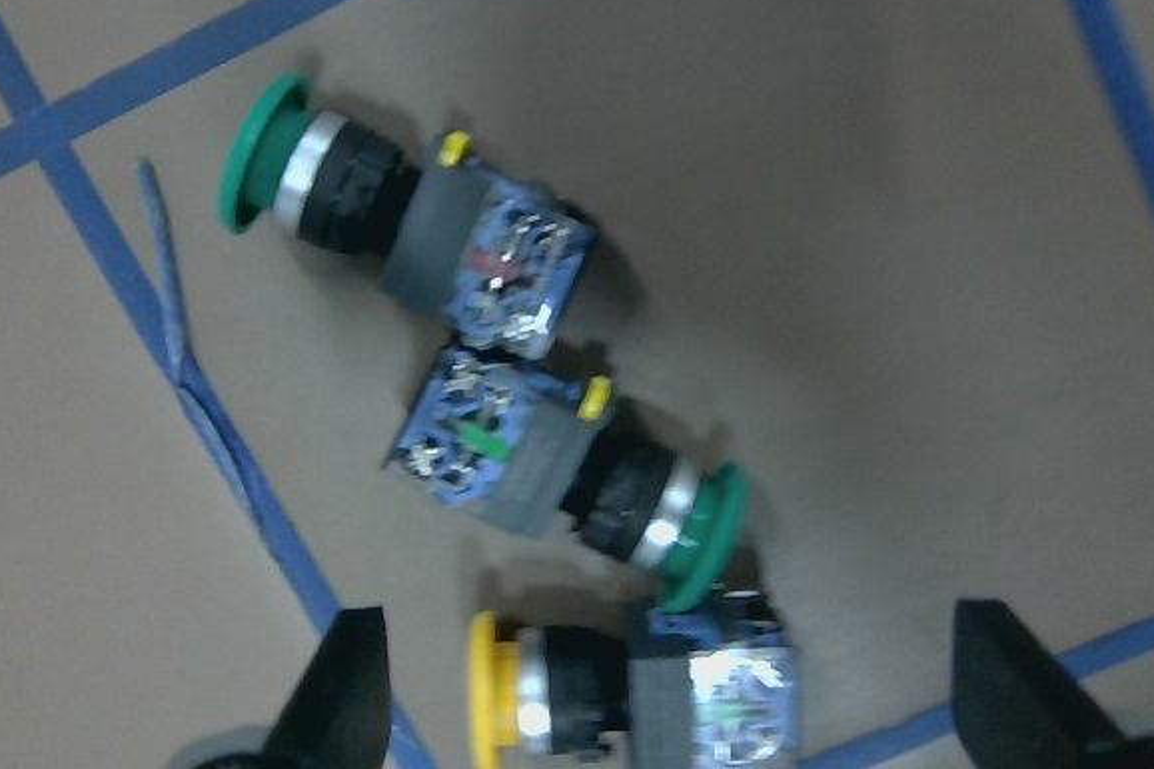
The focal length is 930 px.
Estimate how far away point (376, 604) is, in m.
0.24
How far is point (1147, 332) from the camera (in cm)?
22.9
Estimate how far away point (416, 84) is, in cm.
22.1
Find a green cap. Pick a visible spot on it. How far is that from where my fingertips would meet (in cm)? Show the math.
Where the fingertips would meet: pixel (662, 625), depth ≈ 16.0 cm
Green cap: pixel (272, 130), depth ≈ 19.5 cm
Forward = object depth − fingertip depth = 19.5 − 16.0 = 3.5 cm
Right of the fingertips ≈ -7.9 cm
Down from the fingertips ≈ -9.2 cm
Total distance = √(forward² + right² + down²) = √(3.5² + (-7.9)² + (-9.2)²) = 12.6 cm
